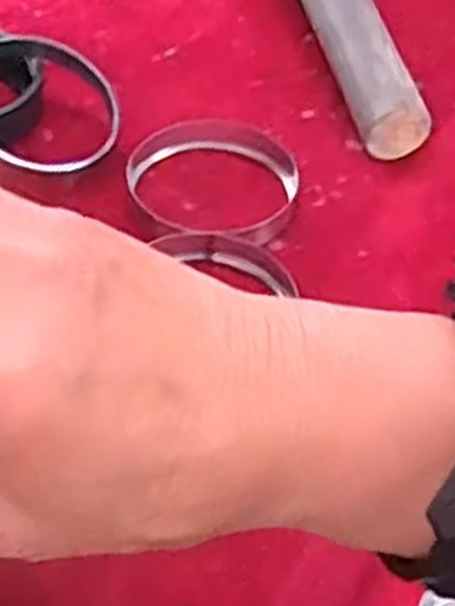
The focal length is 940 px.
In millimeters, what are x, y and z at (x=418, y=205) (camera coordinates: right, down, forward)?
(81, -40, 420)

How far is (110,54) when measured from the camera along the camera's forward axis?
488 millimetres

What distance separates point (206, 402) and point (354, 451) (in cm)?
3.3

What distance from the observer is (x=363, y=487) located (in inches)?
7.88

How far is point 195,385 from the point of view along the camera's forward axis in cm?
19.3

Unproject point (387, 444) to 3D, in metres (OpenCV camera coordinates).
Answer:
(0.033, 0.030, 0.198)

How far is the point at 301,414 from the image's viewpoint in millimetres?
198

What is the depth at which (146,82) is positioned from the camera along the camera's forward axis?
0.47 metres

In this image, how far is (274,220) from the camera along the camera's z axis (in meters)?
0.41

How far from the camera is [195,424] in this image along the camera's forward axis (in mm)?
191

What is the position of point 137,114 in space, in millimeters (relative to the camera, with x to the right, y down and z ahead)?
(-43, -87, 456)

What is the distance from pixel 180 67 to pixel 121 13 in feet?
0.18

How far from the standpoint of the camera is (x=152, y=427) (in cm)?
18.7

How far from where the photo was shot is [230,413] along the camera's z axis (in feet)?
0.64

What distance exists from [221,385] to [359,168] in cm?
25.5

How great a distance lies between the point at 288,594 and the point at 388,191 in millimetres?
207

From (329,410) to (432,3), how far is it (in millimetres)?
392
